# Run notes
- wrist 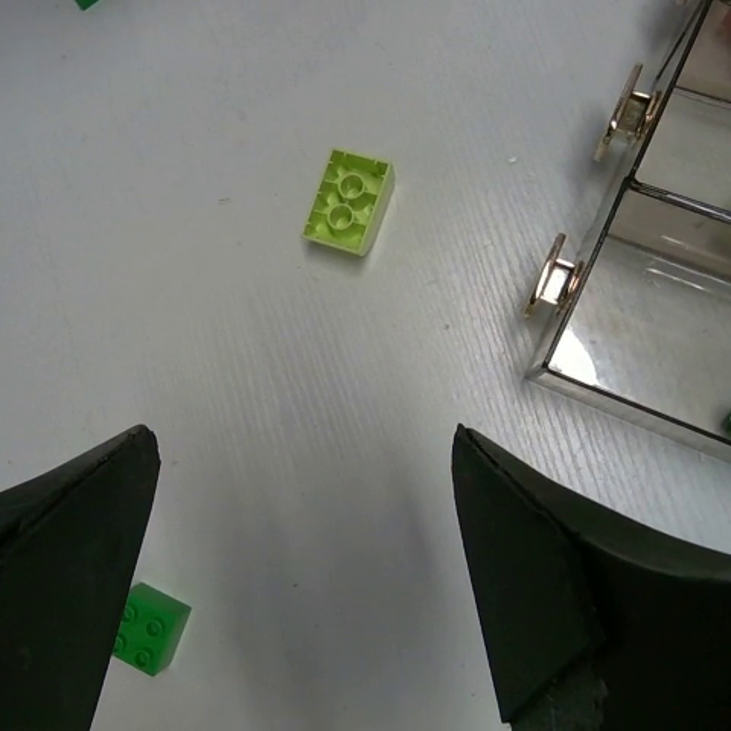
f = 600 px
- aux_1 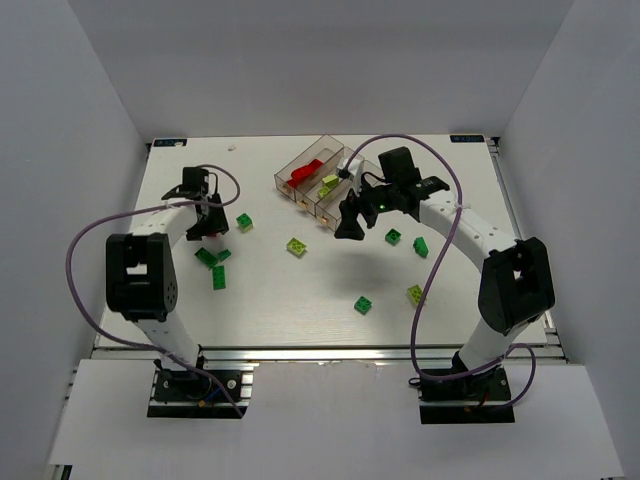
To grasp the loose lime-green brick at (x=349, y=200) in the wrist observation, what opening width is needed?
1.4 inches.
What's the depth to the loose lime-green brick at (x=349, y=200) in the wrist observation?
11.5 inches.
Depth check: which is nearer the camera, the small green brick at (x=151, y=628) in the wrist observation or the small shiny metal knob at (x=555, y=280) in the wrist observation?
The small shiny metal knob.
